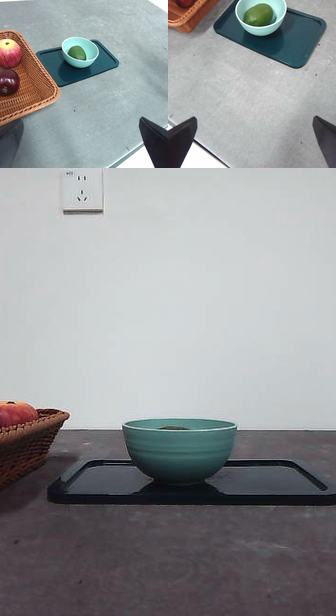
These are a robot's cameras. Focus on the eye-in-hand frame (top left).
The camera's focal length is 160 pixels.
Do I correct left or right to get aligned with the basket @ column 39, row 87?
left

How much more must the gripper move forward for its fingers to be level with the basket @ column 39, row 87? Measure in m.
0.285

